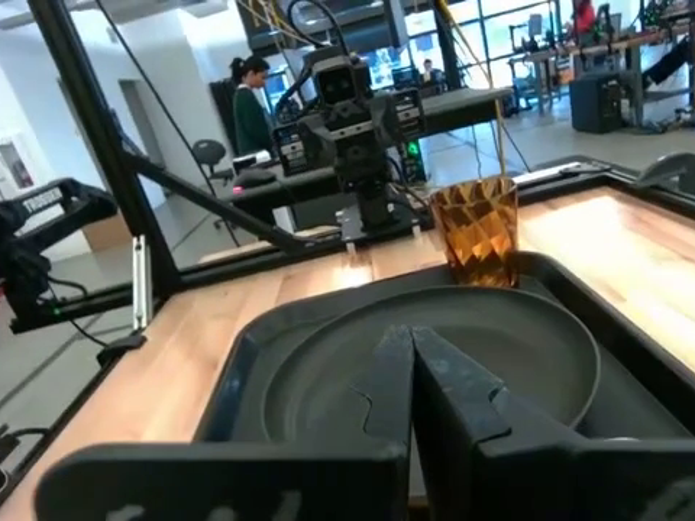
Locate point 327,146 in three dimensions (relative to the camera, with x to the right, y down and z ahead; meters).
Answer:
(-0.021, -0.125, 0.522)

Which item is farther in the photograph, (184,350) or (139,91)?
(139,91)

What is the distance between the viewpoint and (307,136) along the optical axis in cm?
55.1

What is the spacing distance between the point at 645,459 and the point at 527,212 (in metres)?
0.724

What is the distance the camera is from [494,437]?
2.33 inches

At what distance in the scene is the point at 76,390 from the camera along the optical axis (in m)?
0.564

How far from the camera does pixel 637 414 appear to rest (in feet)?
0.971

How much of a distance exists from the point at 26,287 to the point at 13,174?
5094 mm

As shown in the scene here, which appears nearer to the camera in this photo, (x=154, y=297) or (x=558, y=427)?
(x=558, y=427)

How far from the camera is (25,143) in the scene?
4913mm

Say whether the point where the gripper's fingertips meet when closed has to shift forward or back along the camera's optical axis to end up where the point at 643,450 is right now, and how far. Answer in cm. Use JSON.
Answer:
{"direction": "back", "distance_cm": 7.4}

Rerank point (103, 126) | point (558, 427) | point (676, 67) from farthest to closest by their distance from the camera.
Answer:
1. point (676, 67)
2. point (103, 126)
3. point (558, 427)

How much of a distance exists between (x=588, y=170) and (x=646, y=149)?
367.1cm

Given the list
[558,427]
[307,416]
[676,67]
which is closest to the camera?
[558,427]

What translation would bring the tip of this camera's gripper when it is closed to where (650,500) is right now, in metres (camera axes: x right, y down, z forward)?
(0.008, -0.001, -0.074)

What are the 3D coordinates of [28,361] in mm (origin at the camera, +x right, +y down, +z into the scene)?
(-2028, 642, 3069)

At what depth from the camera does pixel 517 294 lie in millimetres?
429

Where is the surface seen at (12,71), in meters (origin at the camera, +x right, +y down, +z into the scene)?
(-3.315, -1.874, 4.799)

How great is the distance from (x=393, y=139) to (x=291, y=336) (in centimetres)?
25.8

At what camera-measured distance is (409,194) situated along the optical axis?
2.633 feet

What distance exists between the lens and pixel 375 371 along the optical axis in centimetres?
7.9

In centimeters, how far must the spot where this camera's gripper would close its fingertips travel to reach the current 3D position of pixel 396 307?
37.7

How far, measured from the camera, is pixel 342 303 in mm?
556

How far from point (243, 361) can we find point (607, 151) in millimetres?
4300

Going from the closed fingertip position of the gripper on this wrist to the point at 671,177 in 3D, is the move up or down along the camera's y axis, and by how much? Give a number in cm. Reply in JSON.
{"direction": "up", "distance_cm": 13.3}

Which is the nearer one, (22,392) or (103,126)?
(103,126)

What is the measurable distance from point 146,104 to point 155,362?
5.578 meters
